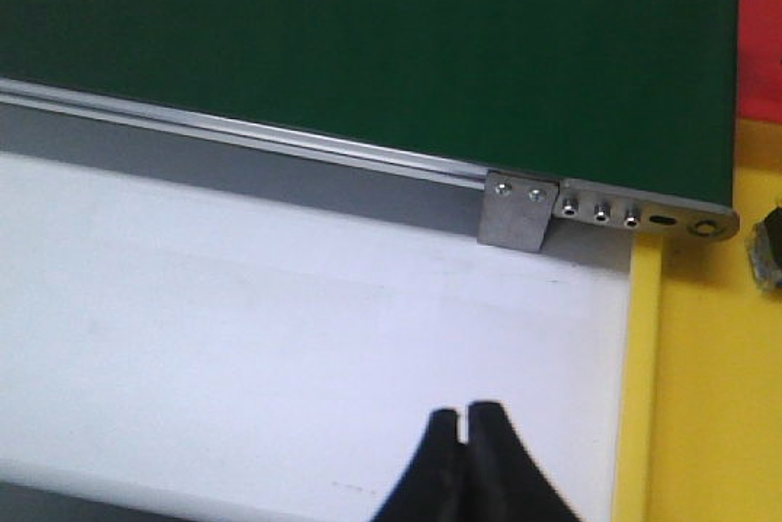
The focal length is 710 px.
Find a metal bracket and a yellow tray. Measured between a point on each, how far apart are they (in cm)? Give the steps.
Metal bracket: at (518, 202), depth ≈ 33.4 cm
Yellow tray: at (774, 490), depth ≈ 33.0 cm
Gap across the image ≈ 17.6 cm
Depth gap = 33.4 - 33.0 = 0.4 cm
Distance = √(gap across the image² + depth gap²) = √(17.6² + 0.4²) = 17.6 cm
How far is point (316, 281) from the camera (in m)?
0.368
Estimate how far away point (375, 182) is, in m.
0.393
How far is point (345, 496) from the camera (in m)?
0.324
